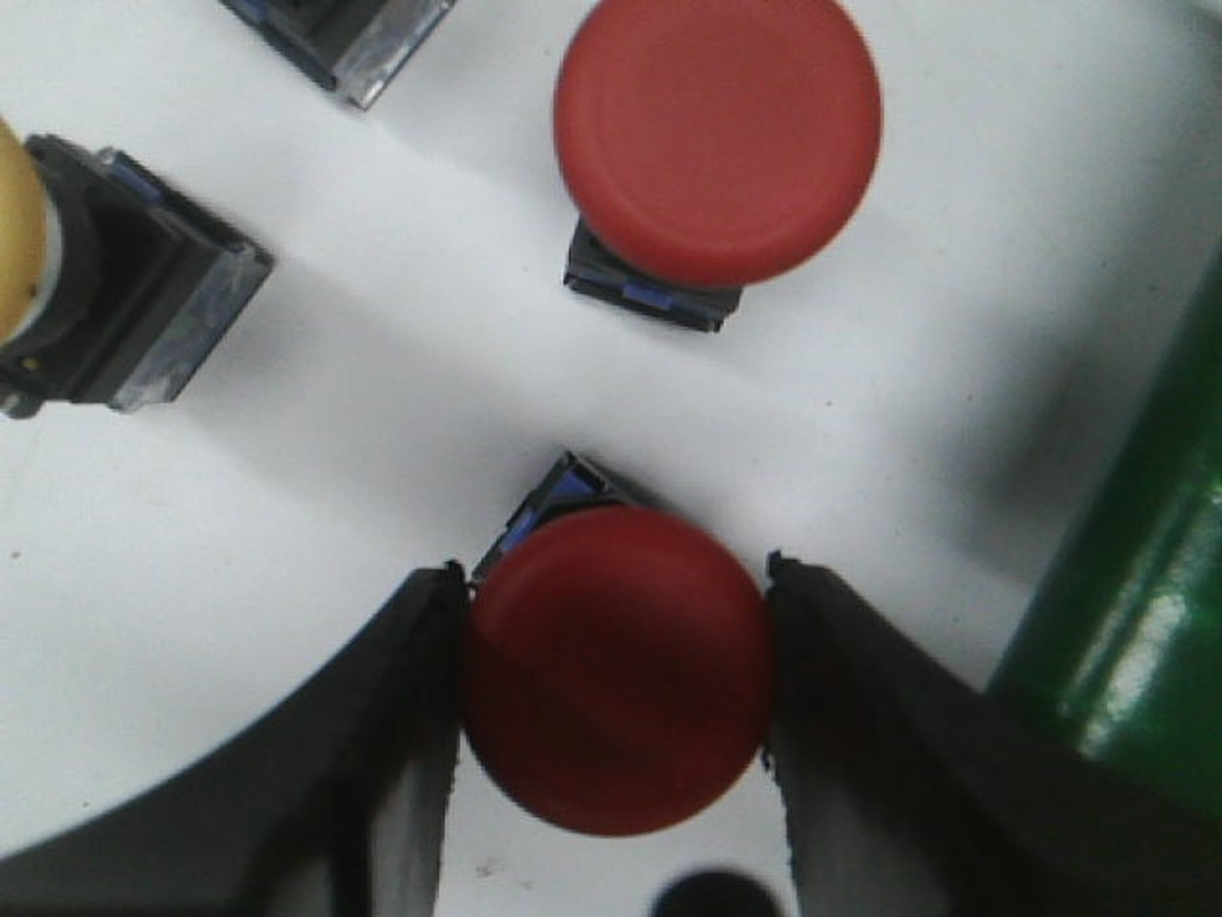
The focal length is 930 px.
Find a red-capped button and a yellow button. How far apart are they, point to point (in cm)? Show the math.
Red-capped button: pixel (718, 123), depth ≈ 10.7 cm
Yellow button: pixel (23, 218), depth ≈ 10.6 cm
Offset in the image plane ≈ 7.9 cm
Depth offset = 10.7 - 10.6 = 0.1 cm
Total distance = sqrt(offset in the image plane^2 + depth offset^2) = sqrt(7.9^2 + 0.1^2) = 7.9 cm
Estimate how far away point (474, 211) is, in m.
0.181
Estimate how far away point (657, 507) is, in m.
0.184
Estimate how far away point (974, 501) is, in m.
0.185
